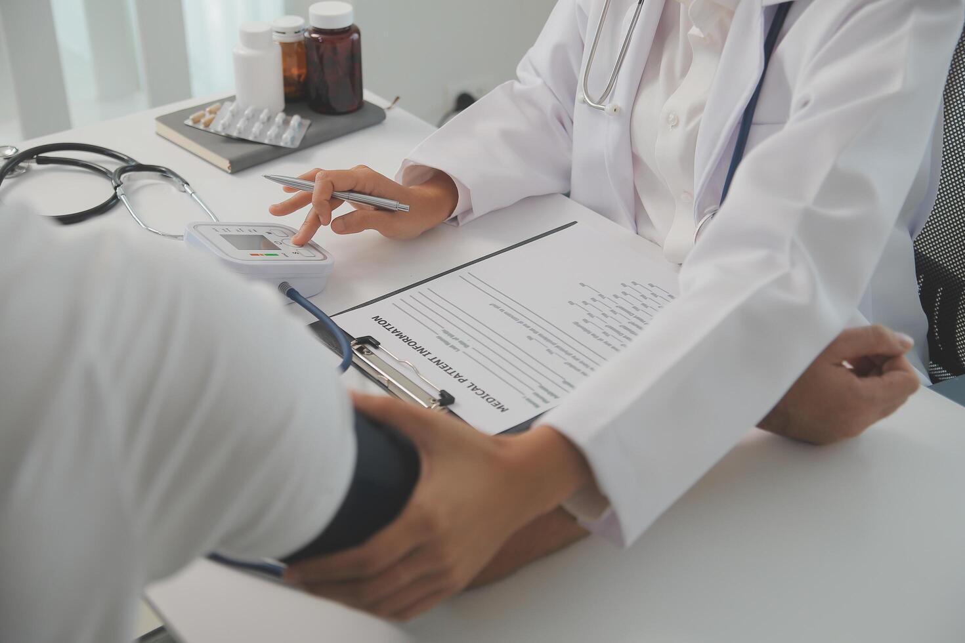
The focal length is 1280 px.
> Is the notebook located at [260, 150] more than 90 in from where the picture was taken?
nope
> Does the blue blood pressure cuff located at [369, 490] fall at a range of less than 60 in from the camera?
yep
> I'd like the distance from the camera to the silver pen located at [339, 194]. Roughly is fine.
The silver pen located at [339, 194] is at a depth of 47 in.
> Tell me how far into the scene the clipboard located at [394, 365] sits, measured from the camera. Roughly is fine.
From the lens, the clipboard located at [394, 365] is about 41 in away.
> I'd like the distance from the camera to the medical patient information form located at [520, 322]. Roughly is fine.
The camera is separated from the medical patient information form located at [520, 322] by 43 in.
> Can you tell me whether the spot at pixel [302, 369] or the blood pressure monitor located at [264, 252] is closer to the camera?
Between the spot at pixel [302, 369] and the blood pressure monitor located at [264, 252], the one that comes first in depth is the spot at pixel [302, 369].
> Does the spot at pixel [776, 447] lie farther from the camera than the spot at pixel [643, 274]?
nope
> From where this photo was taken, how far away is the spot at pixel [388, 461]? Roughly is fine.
In camera coordinates, the spot at pixel [388, 461] has a depth of 32 in.
